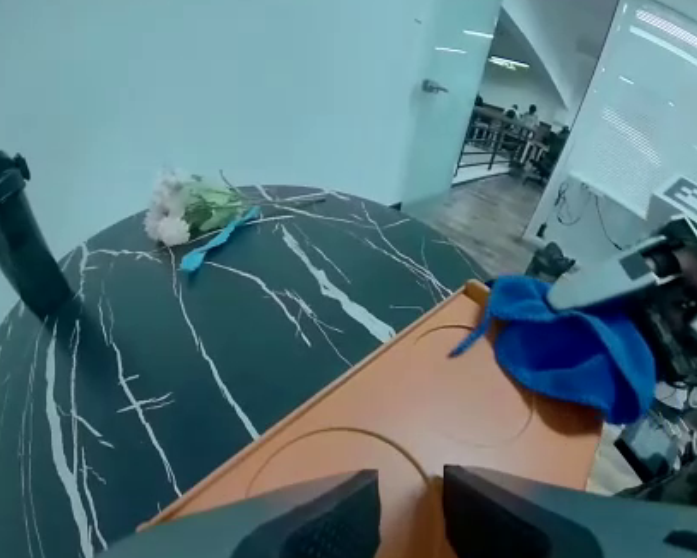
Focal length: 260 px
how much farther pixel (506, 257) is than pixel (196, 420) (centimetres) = 163
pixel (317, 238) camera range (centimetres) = 39
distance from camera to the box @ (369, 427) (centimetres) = 11
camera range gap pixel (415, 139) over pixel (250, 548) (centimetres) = 178
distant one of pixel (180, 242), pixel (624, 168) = pixel (624, 168)
